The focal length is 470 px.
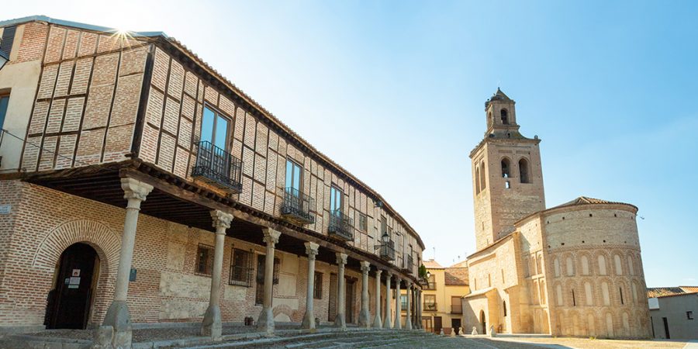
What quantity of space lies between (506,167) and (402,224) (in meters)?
24.7

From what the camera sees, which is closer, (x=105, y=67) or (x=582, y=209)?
(x=105, y=67)

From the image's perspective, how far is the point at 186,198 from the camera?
449 inches

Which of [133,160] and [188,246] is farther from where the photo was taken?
[188,246]

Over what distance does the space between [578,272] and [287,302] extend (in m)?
23.6

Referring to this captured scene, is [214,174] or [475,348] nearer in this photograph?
[214,174]

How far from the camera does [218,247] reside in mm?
12461

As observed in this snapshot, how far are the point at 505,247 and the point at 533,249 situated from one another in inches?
165

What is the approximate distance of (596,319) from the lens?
32.4 meters

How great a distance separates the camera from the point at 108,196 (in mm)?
11758

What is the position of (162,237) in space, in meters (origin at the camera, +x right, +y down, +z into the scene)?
(-5.51, 1.87, 13.77)

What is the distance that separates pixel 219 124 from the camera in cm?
1314

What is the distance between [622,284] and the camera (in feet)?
107

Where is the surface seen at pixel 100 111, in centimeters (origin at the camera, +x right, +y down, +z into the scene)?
(-575, -146, 1080)

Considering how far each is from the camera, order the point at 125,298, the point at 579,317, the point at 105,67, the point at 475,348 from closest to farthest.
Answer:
the point at 125,298
the point at 105,67
the point at 475,348
the point at 579,317

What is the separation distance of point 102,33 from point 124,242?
17.8 feet

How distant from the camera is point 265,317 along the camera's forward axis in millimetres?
13461

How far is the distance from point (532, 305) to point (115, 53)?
34.7 metres

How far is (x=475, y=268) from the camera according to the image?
4875 cm

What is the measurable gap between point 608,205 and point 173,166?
104 feet

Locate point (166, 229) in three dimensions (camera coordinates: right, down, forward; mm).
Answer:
(-5467, 1660, 13961)

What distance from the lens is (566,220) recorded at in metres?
34.3

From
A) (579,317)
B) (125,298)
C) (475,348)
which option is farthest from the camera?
(579,317)
